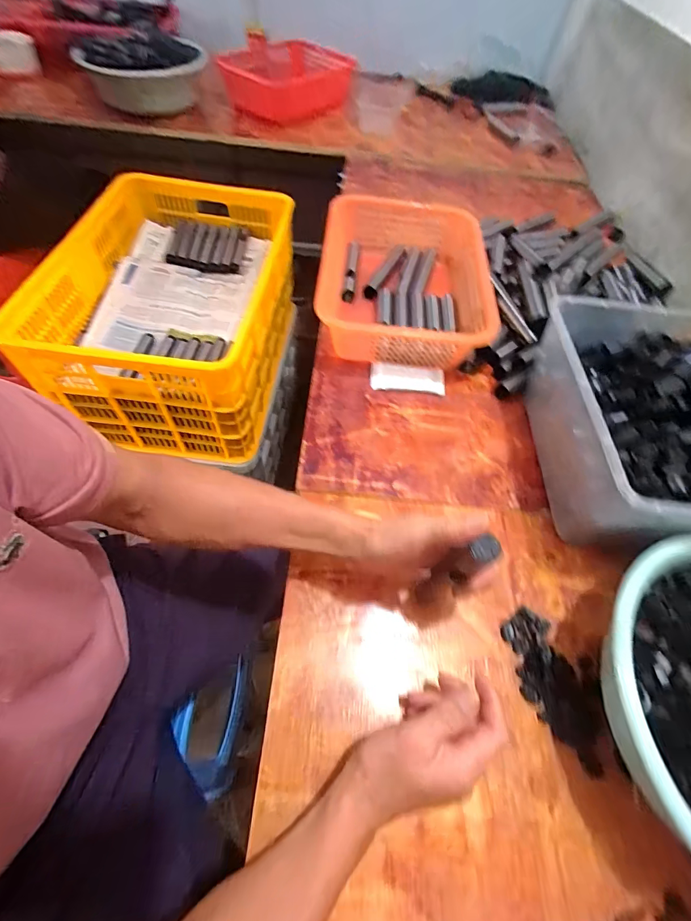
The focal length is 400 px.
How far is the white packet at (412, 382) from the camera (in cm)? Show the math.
Opposite edges: (369, 375), (445, 383)
Physical span ≈ 11.4 cm
Span in the image = sqrt((445 - 369)^2 + (383 - 375)^2) = 76 px
Depth = focal length * physical span / span in the image = 400 * 11.4 / 76 = 60.0 cm
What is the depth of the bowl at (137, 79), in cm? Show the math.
Opposite edges: (70, 56), (207, 57)
Physical span ≈ 33.8 cm
Span in the image = sqrt((207 - 70)^2 + (57 - 56)^2) = 137 px
Depth = focal length * physical span / span in the image = 400 * 33.8 / 137 = 98.7 cm
